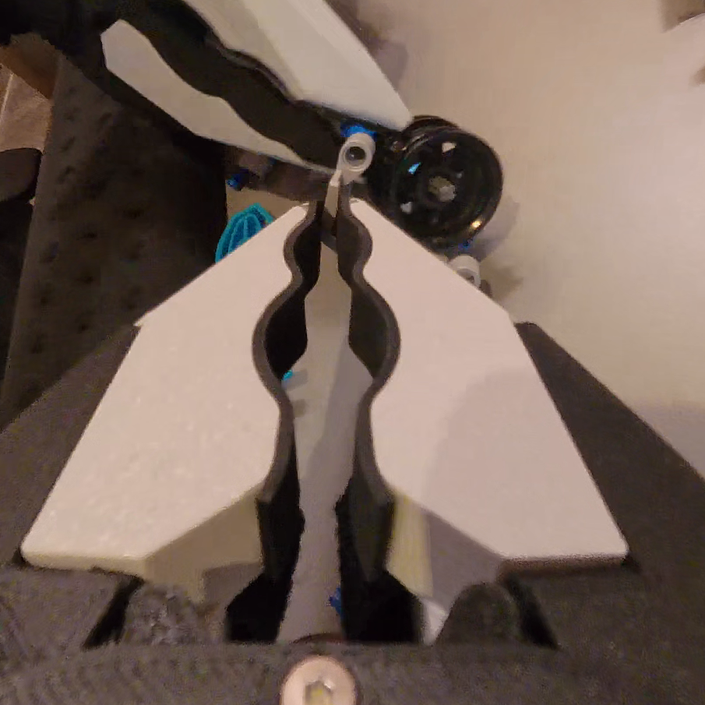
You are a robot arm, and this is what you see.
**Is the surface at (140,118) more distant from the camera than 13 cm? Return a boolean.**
true

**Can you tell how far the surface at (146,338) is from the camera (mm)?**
~91 mm

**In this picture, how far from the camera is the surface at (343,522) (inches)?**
~7 in

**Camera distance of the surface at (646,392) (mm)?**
~149 mm

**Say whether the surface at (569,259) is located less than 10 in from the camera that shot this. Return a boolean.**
true

